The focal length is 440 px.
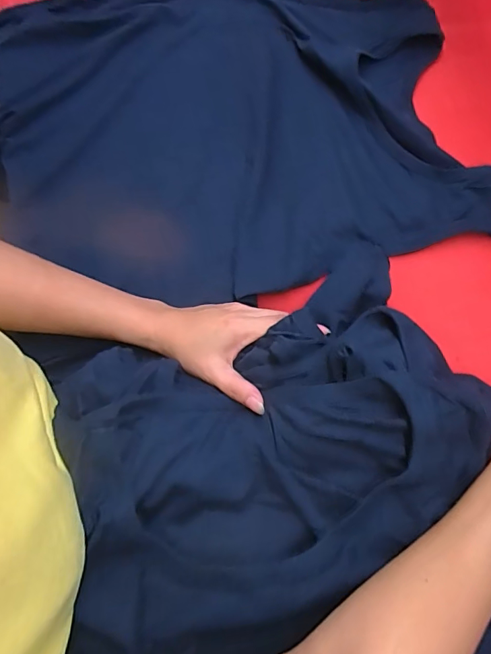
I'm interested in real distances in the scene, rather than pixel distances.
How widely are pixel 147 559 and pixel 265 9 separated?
1.954 feet

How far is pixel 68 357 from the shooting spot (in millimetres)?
434

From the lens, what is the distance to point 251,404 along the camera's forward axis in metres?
0.375

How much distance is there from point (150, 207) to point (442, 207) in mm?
324

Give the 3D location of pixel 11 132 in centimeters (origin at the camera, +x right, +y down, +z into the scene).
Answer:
(-25.1, -21.7, 48.8)

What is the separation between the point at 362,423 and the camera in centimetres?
32.8

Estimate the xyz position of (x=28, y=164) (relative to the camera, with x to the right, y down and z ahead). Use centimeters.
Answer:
(-23.2, -18.2, 48.8)

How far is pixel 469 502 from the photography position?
0.327m

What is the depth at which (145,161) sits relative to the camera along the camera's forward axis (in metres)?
0.495

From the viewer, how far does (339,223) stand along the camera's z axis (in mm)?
468

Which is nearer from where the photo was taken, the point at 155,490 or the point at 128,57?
the point at 155,490

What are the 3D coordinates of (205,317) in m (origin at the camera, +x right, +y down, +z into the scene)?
(-0.032, -0.012, 0.398)

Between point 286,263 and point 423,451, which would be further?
point 286,263

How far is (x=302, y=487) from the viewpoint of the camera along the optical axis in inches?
13.76

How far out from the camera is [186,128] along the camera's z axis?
500 millimetres

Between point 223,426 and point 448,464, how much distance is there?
0.582 ft

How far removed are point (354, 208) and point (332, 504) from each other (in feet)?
1.001

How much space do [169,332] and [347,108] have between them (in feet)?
1.078

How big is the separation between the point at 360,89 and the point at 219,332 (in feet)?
1.081

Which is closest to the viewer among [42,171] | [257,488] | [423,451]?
[423,451]

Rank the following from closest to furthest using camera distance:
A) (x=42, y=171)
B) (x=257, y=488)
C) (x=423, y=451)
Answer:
(x=423, y=451) < (x=257, y=488) < (x=42, y=171)

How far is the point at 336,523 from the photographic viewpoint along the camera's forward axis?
1.132 ft

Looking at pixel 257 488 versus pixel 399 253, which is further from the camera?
pixel 399 253
